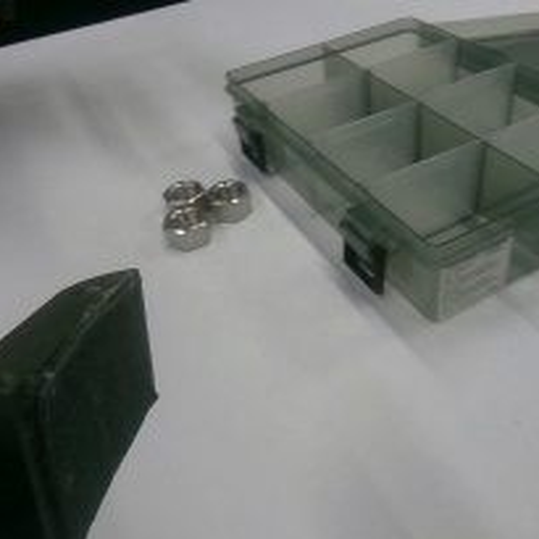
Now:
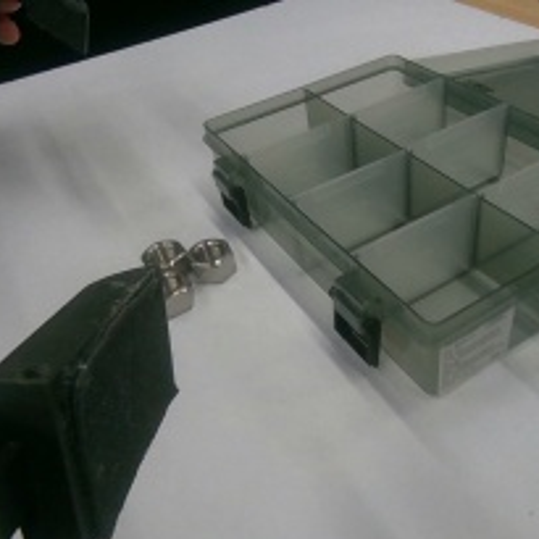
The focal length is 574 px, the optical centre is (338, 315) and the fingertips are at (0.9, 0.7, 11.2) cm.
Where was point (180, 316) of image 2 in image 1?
[199, 249]
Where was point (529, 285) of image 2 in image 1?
[527, 218]
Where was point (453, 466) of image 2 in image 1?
[449, 382]
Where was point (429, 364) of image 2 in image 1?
[430, 286]
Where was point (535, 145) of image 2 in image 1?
out of view
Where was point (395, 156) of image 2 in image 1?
[406, 105]
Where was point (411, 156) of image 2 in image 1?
[422, 106]
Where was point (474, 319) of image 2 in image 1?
[473, 245]
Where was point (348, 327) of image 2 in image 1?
[356, 255]
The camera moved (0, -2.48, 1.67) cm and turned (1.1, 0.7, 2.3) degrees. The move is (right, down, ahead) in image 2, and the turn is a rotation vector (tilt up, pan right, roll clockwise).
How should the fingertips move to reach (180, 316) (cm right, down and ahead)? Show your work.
Match in image 1: (199, 249)
Lens distortion: small
Corrected for the turn = (199, 249) rotated by (-1.1, -0.7, -2.3) degrees = (190, 266)
Shift in y = 266 - 316 = -50 px
Pixels from centre = 266 - 315 = -49 px
Depth = (focal length * move down - pixels from centre * move ahead) / shift = (574 * (-2.48) - (-49) * 1.67) / (-50) = (-1423.52 - (-81.83)) / (-50) = -1341.69 / (-50) = 26.8 cm
Right of the camera = (x - centre x) * depth / focal length = (180 - 338) * 26.8 / 574 = -7.4 cm
Down from the camera = (y - centre y) * depth / focal length = (316 - 315) * 26.8 / 574 = 0.0 cm
From the fingertips = (right, down, depth) - fingertips = (-7.4, 0.0, 26.8) - (0.9, 0.7, 11.2) = (-8.3, -0.7, 15.6) cm
Would closing now pinch that exact spot? no
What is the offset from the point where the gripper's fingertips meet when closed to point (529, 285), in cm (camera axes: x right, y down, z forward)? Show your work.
Match in image 1: (527, 218)
Lens distortion: small
Corrected for the turn = (527, 218) rotated by (-1.1, -0.7, -2.3) degrees = (515, 222)
Shift in y = 222 - 285 = -63 px
Pixels from centre = 222 - 315 = -93 px
Depth = (focal length * move down - pixels from centre * move ahead) / shift = (574 * (-2.48) - (-93) * 1.67) / (-63) = (-1423.52 - (-155.31)) / (-63) = -1268.21 / (-63) = 20.1 cm
Right of the camera = (x - centre x) * depth / focal length = (529 - 338) * 20.1 / 574 = 6.7 cm
Down from the camera = (y - centre y) * depth / focal length = (285 - 315) * 20.1 / 574 = -1.1 cm
From the fingertips = (right, down, depth) - fingertips = (6.7, -1.1, 20.1) - (0.9, 0.7, 11.2) = (5.8, -1.8, 8.9) cm
Would closing now pinch that exact spot? no
